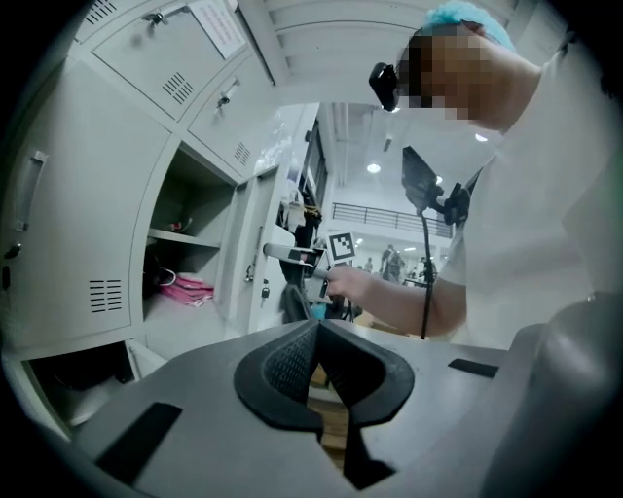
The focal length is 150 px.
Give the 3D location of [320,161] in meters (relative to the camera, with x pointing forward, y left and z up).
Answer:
(4.567, -0.185, 2.943)

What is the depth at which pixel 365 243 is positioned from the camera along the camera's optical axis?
228.80 inches

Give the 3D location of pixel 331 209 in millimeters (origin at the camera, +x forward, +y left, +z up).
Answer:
(5945, -667, 1620)

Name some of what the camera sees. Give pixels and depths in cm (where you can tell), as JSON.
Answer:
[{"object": "door", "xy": [241, 245]}, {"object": "pink bag", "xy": [187, 289], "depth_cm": 38.5}]

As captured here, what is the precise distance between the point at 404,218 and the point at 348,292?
6486mm

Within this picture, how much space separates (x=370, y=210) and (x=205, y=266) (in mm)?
6166

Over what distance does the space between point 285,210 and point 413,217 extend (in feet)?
19.79

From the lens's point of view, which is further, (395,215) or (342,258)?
(395,215)

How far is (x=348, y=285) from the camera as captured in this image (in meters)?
0.32

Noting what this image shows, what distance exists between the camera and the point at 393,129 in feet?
10.51

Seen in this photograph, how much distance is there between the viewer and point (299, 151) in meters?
1.95

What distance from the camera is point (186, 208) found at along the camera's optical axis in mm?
545

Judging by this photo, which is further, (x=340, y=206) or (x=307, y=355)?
(x=340, y=206)

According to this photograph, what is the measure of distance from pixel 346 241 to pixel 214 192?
56.2 centimetres

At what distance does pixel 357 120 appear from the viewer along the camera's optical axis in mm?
3183

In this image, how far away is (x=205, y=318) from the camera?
37.7 centimetres

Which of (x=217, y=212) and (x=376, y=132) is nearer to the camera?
(x=217, y=212)

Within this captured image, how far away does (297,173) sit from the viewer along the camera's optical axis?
2.02 meters
